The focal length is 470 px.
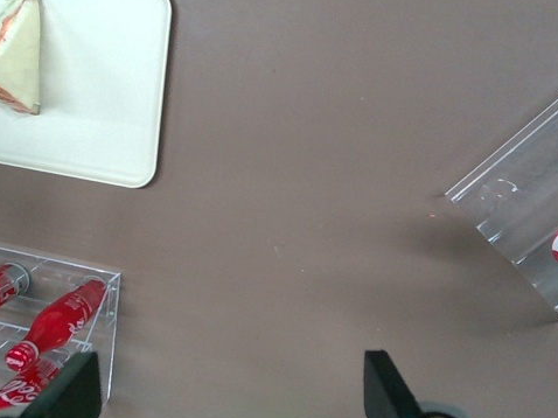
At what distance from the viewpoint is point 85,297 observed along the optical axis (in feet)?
1.943

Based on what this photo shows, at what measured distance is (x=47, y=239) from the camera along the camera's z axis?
64.7 cm

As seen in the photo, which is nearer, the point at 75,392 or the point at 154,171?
the point at 75,392

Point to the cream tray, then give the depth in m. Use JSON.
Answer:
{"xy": [106, 71], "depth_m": 0.580}

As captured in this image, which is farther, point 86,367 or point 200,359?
point 200,359

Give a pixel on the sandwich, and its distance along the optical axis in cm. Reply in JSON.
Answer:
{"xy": [5, 54], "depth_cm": 51.3}

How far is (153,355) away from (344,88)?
0.465 meters

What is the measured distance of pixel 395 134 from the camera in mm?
585

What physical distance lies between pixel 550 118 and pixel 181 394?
0.618 m

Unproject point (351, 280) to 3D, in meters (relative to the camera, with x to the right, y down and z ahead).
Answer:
(0.099, 0.098, 0.636)

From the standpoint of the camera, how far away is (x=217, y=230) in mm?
630

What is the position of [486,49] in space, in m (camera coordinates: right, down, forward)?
(0.244, -0.188, 0.552)

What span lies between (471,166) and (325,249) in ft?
0.694

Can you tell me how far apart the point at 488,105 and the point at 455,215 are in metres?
0.141

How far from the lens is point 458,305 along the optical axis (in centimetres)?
63.7

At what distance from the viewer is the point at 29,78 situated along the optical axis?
0.561m

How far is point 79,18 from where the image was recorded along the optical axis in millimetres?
566

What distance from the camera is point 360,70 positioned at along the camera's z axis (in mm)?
565

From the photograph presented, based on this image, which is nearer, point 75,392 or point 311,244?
point 75,392
